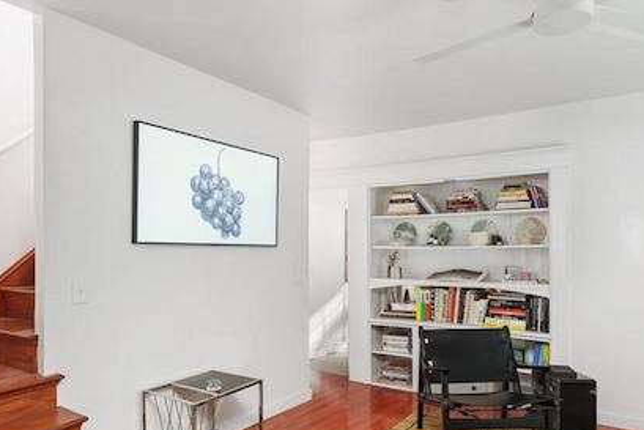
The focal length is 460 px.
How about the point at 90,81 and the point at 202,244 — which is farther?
the point at 202,244

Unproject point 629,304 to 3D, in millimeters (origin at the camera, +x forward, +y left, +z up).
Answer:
(3272, -2259, -664)

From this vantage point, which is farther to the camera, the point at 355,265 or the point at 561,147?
the point at 355,265

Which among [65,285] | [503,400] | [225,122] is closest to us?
[65,285]

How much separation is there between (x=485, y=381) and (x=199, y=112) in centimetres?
268

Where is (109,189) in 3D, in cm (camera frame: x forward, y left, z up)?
(258, 115, 13)

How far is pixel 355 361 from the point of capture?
4.43 metres

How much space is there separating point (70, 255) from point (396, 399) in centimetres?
282

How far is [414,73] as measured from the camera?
3118 mm

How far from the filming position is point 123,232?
2.63m

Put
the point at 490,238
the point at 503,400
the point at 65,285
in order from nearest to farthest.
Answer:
the point at 65,285
the point at 503,400
the point at 490,238

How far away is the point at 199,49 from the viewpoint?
9.24 feet

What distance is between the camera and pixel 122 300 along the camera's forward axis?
8.46 feet

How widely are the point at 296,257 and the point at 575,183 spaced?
2.27 metres

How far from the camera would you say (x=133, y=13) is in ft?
7.96

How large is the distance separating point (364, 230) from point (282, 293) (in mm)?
1187

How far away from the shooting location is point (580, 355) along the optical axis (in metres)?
3.41

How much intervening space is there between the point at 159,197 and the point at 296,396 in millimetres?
2003

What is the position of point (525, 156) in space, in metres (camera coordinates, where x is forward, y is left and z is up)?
(3.72, -1.63, 0.46)

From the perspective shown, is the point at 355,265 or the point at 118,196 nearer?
the point at 118,196

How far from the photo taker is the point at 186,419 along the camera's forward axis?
289 cm

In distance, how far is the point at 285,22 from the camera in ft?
8.16

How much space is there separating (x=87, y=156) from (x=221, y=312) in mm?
1299
